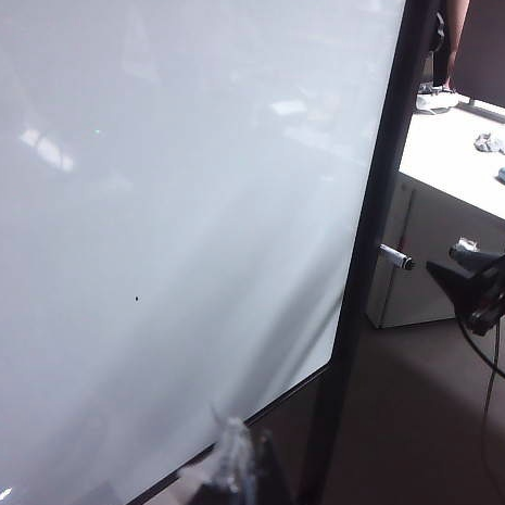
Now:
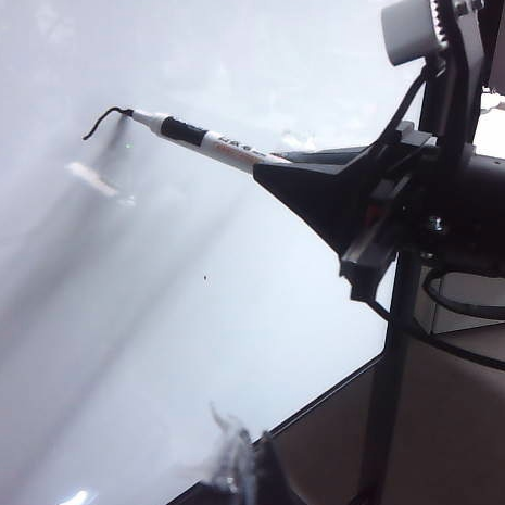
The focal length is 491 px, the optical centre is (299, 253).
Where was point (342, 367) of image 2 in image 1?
[287, 377]
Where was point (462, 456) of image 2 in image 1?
[402, 450]
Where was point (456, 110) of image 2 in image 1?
moved
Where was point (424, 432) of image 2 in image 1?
[367, 426]
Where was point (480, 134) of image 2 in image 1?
[439, 134]
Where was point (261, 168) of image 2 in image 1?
moved
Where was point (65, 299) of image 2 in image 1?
out of view
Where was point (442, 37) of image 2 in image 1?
moved
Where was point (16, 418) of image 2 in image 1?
out of view
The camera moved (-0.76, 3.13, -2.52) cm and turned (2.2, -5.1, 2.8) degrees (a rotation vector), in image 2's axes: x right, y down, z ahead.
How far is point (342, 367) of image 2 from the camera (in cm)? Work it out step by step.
In image 1: (287, 377)
Lens distortion: small
Corrected for the turn = (287, 377) rotated by (-2.2, 5.1, -2.8) degrees = (337, 397)
Parallax in y = 397 - 367 = 30 px
Pixels from centre = 397 - 253 = 144 px
Depth = (focal length × move down - pixels from centre × move ahead) / parallax = (491 × 3.13 - 144 × (-2.52)) / 30 = (1536.83 - (-362.88)) / 30 = 1899.71 / 30 = 63.3 cm
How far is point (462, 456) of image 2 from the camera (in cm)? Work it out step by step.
In image 1: (402, 450)
Lens distortion: small
Corrected for the turn = (402, 450) rotated by (-2.2, 5.1, -2.8) degrees = (461, 471)
Parallax in y = 471 - 456 = 15 px
Pixels from centre = 471 - 253 = 218 px
Depth = (focal length × move down - pixels from centre × move ahead) / parallax = (491 × 3.13 - 218 × (-2.52)) / 15 = (1536.83 - (-549.36)) / 15 = 2086.19 / 15 = 139.1 cm
